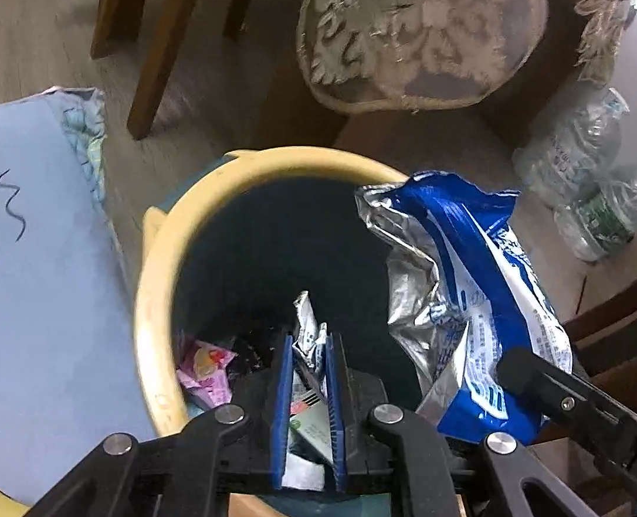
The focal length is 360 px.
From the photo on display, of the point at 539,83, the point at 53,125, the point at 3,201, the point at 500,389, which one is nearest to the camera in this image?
the point at 500,389

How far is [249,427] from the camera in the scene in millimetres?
76

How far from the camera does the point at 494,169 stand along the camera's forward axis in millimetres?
1014

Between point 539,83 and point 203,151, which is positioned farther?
point 539,83

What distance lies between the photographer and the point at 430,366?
14.7 centimetres

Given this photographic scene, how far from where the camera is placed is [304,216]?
27.9 centimetres

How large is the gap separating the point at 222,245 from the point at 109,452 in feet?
0.602

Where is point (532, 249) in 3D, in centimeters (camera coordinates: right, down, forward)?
(58.9, -2.5, 87.2)

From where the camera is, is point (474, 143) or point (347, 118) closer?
point (347, 118)

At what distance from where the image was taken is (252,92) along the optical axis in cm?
71.6

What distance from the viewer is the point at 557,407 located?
0.332ft

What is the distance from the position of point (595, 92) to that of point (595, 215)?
1.366 ft

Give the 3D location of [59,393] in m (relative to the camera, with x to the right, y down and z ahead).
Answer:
(-0.121, 0.063, 0.129)

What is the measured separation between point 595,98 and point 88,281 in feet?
4.341

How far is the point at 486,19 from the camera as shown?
185 millimetres

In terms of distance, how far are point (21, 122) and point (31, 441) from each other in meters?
0.216

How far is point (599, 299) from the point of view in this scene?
90.2 centimetres

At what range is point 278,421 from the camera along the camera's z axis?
0.078 metres

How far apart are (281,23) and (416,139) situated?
60.0cm

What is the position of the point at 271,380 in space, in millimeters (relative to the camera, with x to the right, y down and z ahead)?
(-13, 33, 94)

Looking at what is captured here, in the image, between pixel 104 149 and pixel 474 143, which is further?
pixel 474 143

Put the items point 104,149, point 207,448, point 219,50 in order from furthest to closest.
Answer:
point 219,50 → point 104,149 → point 207,448

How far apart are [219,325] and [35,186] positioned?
0.788 ft
